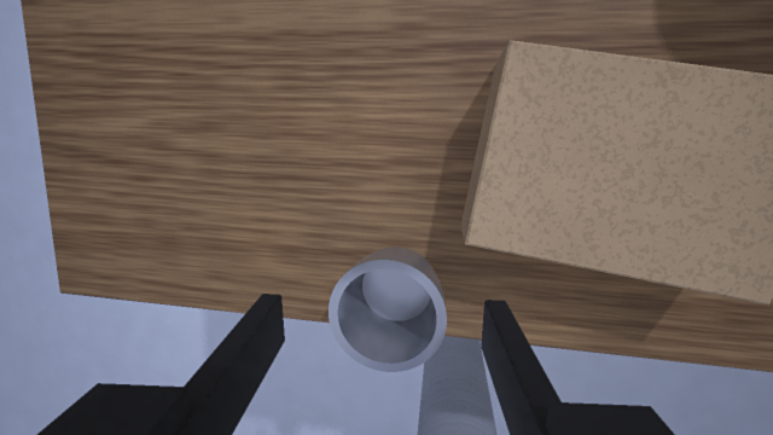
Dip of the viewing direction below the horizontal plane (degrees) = 76
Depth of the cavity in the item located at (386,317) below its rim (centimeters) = 3.0
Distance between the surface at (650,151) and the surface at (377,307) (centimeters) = 12.0
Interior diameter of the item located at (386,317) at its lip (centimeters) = 3.8
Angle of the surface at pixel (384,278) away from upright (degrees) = 90
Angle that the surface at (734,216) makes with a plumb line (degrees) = 90
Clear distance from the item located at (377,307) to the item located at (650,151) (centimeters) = 1.8
